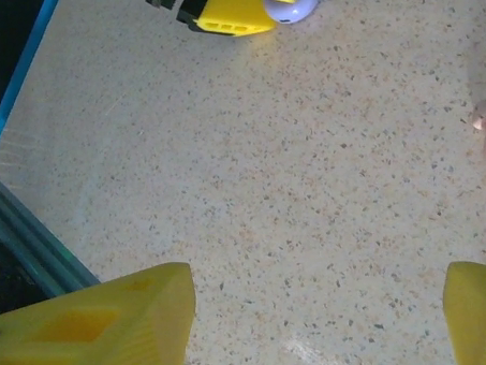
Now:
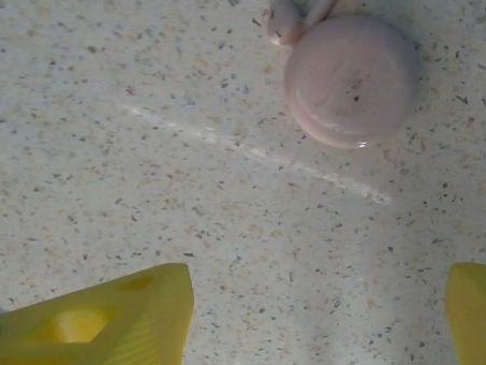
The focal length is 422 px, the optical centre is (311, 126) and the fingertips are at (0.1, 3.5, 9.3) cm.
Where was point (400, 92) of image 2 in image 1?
out of view
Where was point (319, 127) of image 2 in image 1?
out of view
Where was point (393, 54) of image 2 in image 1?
out of view
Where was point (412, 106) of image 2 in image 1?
out of view
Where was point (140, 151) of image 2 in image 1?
[358, 221]
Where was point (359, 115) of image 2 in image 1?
out of view
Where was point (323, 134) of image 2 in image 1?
out of view
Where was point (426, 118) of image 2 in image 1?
out of view
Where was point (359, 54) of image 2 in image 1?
out of view
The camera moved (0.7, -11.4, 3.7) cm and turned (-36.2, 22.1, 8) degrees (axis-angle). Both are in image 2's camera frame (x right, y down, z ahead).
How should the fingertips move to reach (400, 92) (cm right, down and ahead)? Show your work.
In image 1: out of view, so can't triangulate
Estimated depth ≈ 14.5 cm
Right of the camera = (x − centre x) × depth ÷ focal length = (400 − 311) × 14.5 ÷ 422 = 3.1 cm
Down from the camera = (y − centre y) × depth ÷ focal length = (92 − 126) × 14.5 ÷ 422 = -1.2 cm
From the fingertips = (right, down, depth) − fingertips = (3.1, -1.2, 14.5) − (0.1, 3.5, 9.3) = (3.0, -4.7, 5.2) cm
Between the fingers? no
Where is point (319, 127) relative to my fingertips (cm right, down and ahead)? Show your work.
In image 1: out of view, so can't triangulate
Estimated depth ≈ 15.6 cm
Right of the camera = (x − centre x) × depth ÷ focal length = (319 − 311) × 15.6 ÷ 422 = 0.3 cm
Down from the camera = (y − centre y) × depth ÷ focal length = (127 − 126) × 15.6 ÷ 422 = 0.0 cm
From the fingertips = (right, down, depth) − fingertips = (0.3, 0.0, 15.6) − (0.1, 3.5, 9.3) = (0.2, -3.5, 6.3) cm
Between the fingers? no
